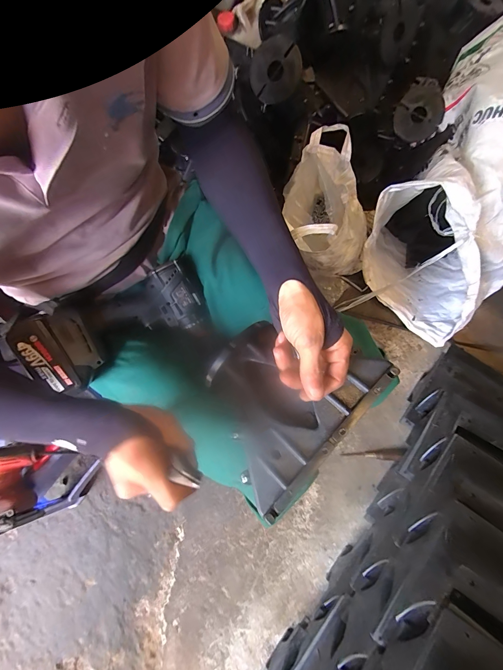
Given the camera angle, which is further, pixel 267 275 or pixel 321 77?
pixel 321 77

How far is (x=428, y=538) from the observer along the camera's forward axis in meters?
0.481

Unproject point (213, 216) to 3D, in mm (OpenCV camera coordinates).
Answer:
(-59, -181, 455)

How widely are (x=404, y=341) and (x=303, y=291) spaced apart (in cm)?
67.5

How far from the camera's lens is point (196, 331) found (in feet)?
1.483

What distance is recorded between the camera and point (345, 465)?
0.753m

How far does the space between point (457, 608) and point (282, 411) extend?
0.352 m

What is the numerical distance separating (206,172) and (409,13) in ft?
2.586

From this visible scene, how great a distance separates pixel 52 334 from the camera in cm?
37.2

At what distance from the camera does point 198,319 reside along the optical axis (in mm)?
448

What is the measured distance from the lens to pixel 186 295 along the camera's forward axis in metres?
0.441

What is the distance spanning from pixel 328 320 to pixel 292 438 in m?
0.135

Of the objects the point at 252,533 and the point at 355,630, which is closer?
the point at 355,630

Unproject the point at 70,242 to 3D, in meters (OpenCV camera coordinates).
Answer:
(-0.214, -0.110, 0.351)

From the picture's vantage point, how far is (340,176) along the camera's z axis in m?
0.766

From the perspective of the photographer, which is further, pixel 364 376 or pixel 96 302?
pixel 96 302

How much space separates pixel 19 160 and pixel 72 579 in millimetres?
908

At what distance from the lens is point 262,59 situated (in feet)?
2.201

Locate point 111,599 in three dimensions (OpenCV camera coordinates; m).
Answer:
(-0.334, 0.631, 0.709)

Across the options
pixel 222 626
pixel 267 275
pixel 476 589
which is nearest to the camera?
pixel 267 275

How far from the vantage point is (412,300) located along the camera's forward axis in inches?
33.86

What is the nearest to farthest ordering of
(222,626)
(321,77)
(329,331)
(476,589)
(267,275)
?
(329,331), (267,275), (476,589), (222,626), (321,77)

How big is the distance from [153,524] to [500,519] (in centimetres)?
72.0
